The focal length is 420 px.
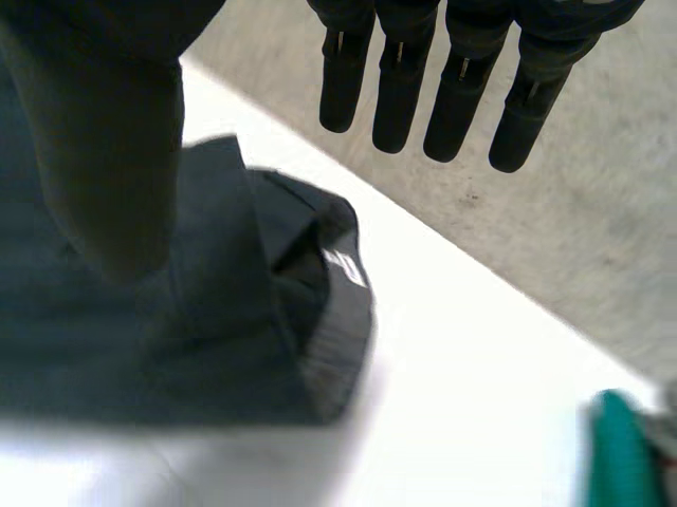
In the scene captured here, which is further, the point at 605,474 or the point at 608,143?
the point at 608,143

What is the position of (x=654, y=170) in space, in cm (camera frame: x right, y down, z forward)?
(40.4, -10.1, 52.2)

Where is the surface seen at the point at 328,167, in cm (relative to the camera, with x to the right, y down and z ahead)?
(-1.0, -13.6, 68.7)

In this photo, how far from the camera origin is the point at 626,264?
0.562 meters

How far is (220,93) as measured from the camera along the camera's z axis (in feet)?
2.473

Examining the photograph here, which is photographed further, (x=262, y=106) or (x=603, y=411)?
(x=262, y=106)

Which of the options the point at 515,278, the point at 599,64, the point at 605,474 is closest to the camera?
the point at 605,474

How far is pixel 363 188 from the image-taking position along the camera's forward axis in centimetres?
68.4

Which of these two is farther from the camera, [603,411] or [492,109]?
[492,109]

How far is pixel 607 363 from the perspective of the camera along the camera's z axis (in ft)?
1.833

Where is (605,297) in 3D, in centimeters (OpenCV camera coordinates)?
(38.3, 6.7, 58.4)

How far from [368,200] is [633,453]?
0.449m

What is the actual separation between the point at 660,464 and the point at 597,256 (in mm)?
332

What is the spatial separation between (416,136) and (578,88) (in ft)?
0.734

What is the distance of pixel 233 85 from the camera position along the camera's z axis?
30.96 inches

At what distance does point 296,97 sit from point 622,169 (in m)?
0.510

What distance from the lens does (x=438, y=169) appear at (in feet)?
2.128

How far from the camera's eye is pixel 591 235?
0.573 meters

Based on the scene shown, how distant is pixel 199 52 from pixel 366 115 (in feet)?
1.235

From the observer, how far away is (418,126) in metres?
0.647

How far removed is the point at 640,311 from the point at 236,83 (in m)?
0.757

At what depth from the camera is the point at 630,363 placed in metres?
0.590

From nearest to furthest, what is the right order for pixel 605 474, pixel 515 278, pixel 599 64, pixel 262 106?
pixel 605 474, pixel 599 64, pixel 515 278, pixel 262 106
